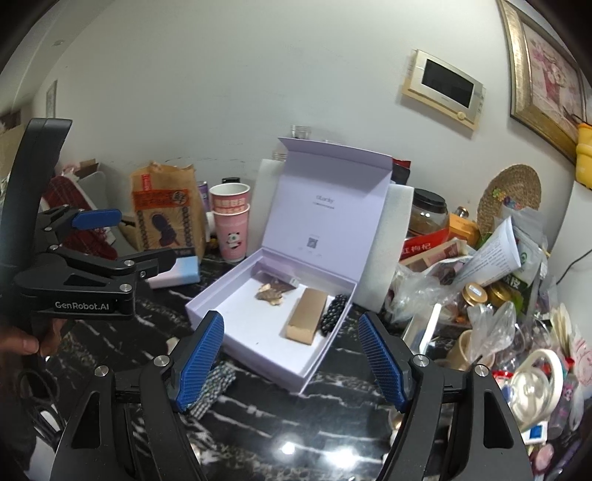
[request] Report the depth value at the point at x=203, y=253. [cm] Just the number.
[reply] 54.8
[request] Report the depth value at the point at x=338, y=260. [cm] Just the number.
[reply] 43.0
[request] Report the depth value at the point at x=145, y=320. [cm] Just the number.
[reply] 36.3
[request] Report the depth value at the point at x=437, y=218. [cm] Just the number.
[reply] 48.1
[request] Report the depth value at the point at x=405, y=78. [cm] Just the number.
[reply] 41.7
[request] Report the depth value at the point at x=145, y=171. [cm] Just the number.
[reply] 42.1
